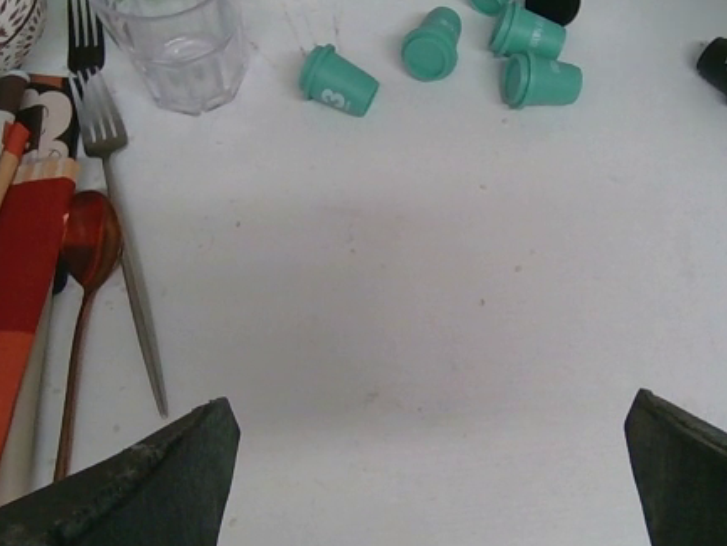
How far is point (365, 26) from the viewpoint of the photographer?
1.517 ft

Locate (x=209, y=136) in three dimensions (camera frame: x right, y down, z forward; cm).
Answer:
(-9.7, -8.5, 42.4)

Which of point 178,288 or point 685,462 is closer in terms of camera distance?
point 685,462

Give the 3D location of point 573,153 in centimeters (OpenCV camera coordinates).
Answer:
(13.5, -7.6, 42.1)

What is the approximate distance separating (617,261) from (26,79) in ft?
1.21

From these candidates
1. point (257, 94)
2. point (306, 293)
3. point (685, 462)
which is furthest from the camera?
point (257, 94)

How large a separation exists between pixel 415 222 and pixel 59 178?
0.675ft

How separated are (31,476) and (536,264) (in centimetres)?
29.9

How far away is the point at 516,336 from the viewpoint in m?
0.37

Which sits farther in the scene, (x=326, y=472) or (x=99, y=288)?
(x=99, y=288)

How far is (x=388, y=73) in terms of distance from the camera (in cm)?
44.5

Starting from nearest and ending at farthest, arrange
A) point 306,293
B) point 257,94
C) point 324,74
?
point 306,293 → point 324,74 → point 257,94

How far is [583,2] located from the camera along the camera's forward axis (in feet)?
1.56

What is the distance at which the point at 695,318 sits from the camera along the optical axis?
375 mm

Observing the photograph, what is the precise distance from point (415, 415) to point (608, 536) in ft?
0.38

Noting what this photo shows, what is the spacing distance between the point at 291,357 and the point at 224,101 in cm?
17.6

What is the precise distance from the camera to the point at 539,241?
0.40 m

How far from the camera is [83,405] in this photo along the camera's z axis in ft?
1.16

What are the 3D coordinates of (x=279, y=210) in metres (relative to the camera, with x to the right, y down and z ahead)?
(-0.050, -0.037, 0.402)

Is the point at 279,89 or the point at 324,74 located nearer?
the point at 324,74

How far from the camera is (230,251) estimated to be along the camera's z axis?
15.40 inches

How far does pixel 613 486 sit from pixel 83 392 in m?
0.29

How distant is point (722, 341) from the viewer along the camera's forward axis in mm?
368
